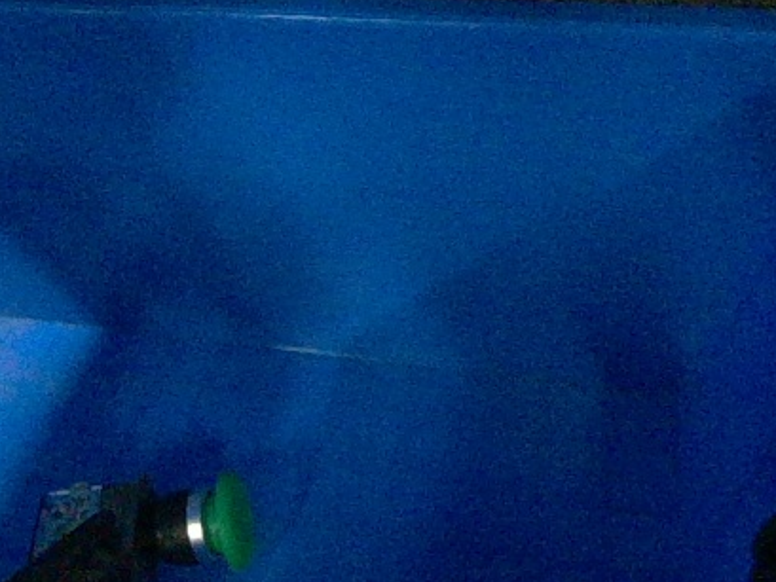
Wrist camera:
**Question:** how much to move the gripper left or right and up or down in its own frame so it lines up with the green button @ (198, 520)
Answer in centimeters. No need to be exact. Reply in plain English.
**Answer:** Aligning the claw with the green button @ (198, 520) in gripper coordinates takes 7 centimeters to the left and 12 centimeters down.

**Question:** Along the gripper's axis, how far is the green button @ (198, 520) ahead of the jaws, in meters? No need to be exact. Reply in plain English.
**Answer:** Projected onto the approach axis, the distance from the fingertips to the green button @ (198, 520) comes to 0.13 meters.

